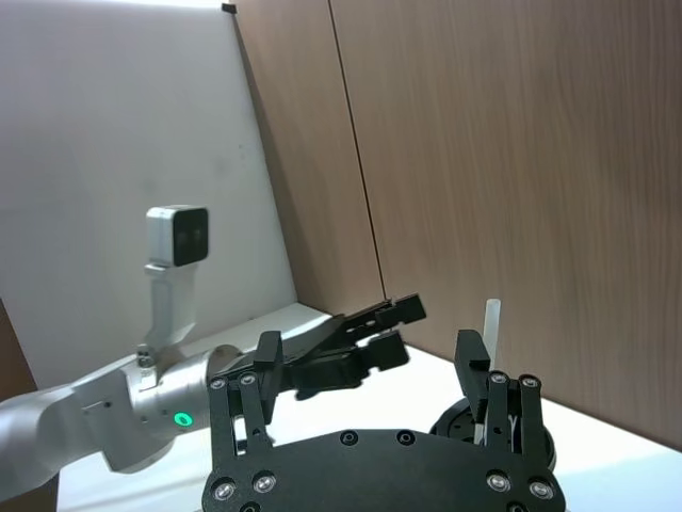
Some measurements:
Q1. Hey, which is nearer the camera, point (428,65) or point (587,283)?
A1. Point (587,283)

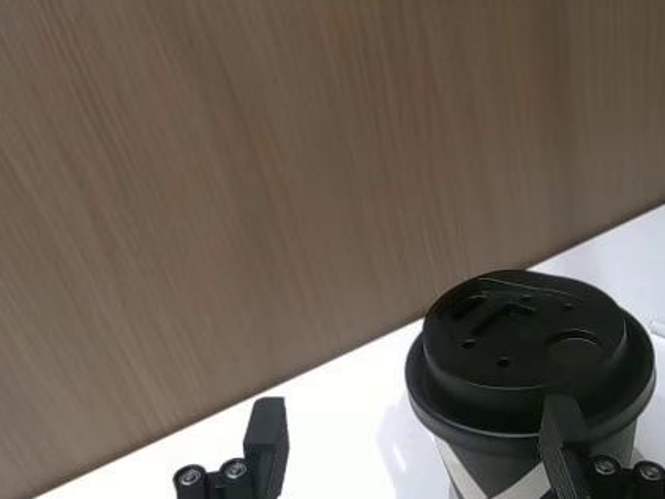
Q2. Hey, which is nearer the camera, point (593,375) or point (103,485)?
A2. Point (593,375)

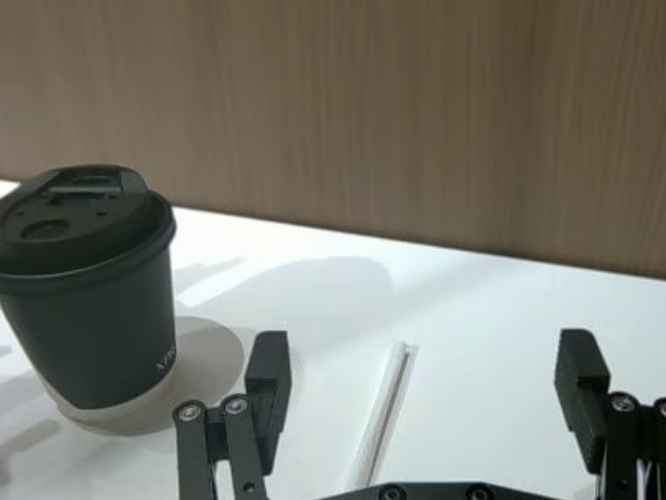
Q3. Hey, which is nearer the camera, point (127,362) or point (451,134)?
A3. Point (127,362)

